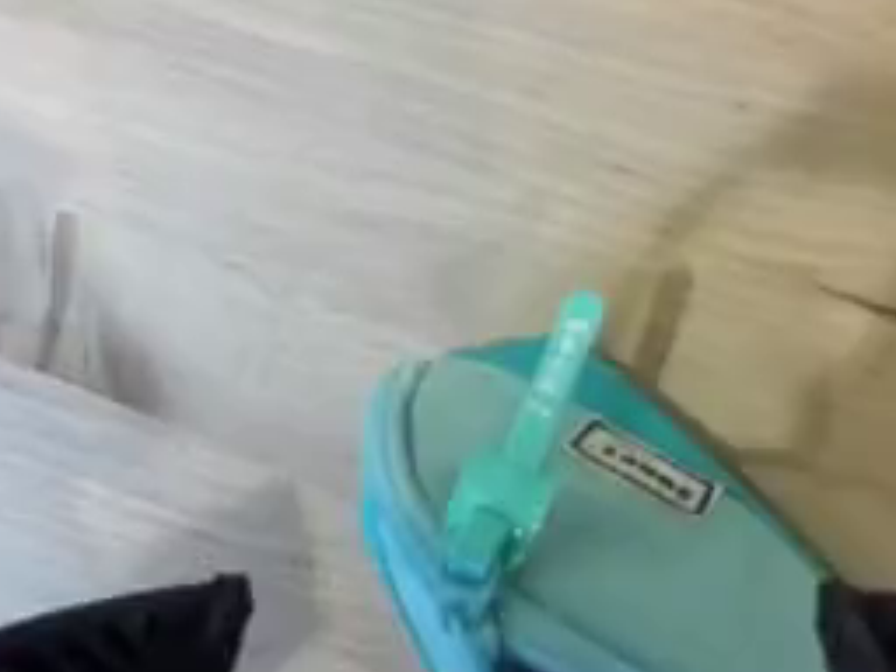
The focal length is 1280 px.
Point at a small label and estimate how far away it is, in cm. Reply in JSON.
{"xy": [610, 449], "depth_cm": 28.7}
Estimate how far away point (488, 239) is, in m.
0.324
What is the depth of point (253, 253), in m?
0.341
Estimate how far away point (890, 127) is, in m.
0.297
